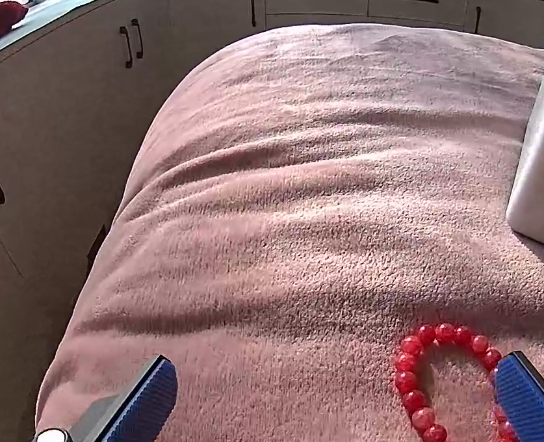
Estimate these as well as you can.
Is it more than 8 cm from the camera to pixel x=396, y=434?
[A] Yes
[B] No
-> [A]
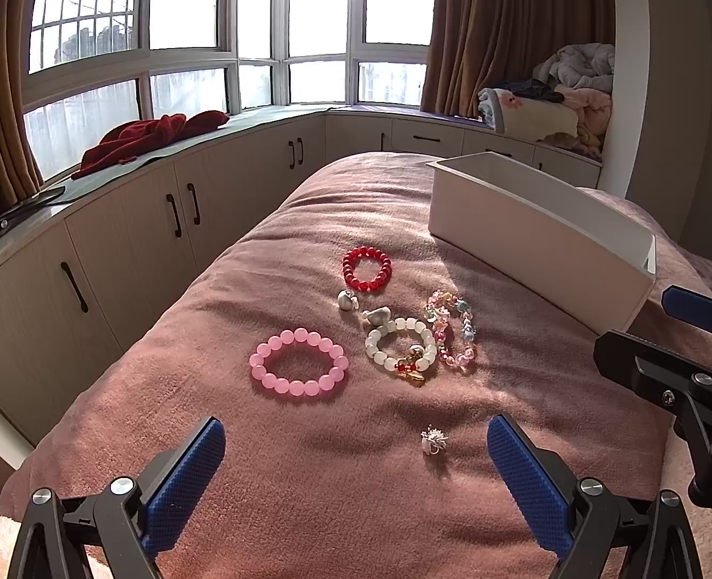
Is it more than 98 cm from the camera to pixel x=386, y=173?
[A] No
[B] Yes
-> [A]
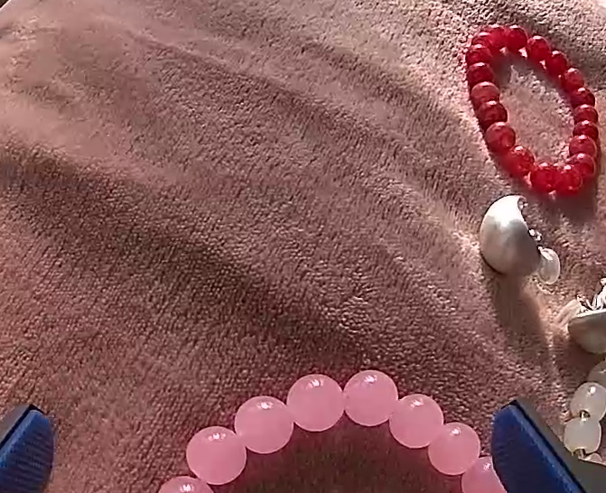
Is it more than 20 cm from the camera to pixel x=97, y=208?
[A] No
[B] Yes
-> [A]
